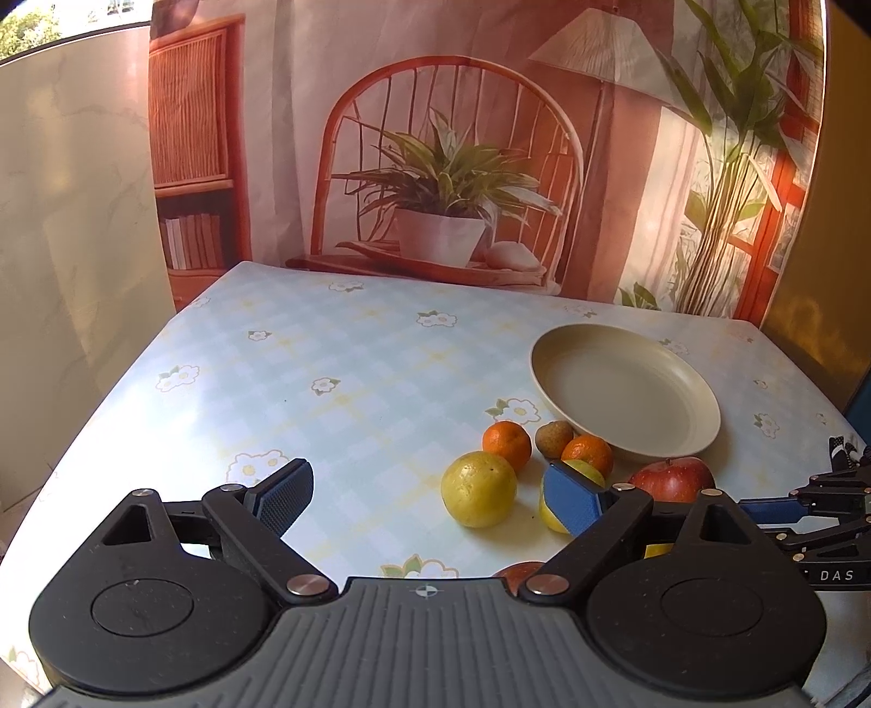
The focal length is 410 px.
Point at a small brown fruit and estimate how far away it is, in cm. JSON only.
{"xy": [551, 438], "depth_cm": 28.3}
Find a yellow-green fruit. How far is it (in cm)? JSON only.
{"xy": [479, 485], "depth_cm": 22.2}
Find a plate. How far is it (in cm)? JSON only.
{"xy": [612, 382], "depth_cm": 37.3}
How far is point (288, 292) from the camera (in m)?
0.48
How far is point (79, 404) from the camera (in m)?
0.72
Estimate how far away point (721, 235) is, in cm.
57.0
